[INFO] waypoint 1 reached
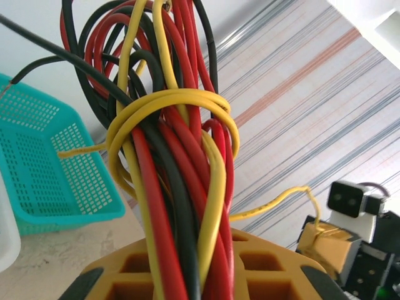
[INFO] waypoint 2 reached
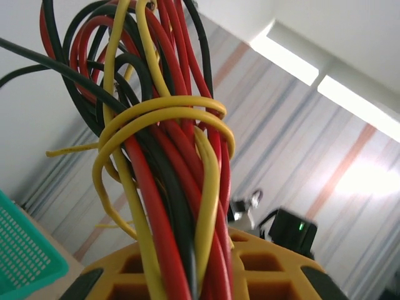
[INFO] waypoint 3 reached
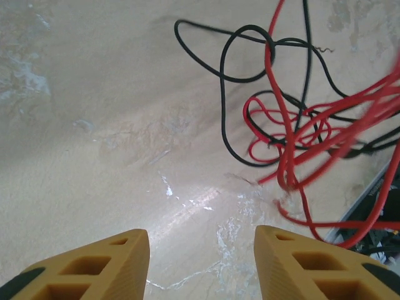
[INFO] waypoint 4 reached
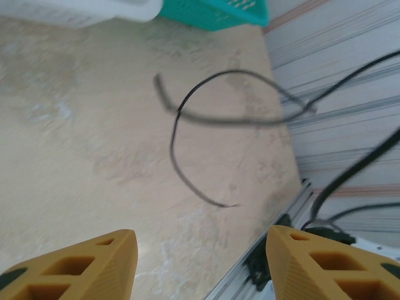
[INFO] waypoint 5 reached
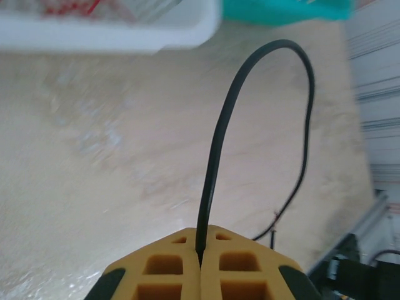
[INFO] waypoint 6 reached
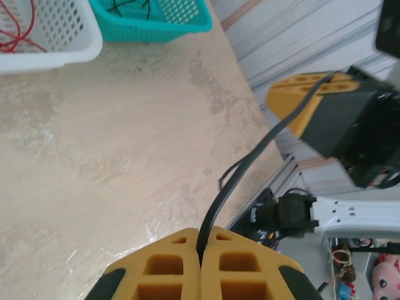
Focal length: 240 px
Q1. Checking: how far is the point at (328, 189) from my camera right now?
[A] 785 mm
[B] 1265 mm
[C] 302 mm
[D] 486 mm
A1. [A]

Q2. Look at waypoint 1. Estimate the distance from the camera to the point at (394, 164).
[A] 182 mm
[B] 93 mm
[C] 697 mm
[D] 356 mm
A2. [C]

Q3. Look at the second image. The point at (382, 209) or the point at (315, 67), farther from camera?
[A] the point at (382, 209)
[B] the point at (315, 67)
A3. [B]

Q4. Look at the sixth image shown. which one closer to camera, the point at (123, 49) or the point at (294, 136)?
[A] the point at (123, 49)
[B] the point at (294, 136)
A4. [A]

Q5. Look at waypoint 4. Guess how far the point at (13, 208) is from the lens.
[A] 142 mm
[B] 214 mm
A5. [B]

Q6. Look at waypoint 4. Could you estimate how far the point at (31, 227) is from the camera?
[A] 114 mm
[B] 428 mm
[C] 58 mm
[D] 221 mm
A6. [D]

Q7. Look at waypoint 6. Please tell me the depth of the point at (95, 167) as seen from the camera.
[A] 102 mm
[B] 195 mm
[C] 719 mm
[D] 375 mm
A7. [D]

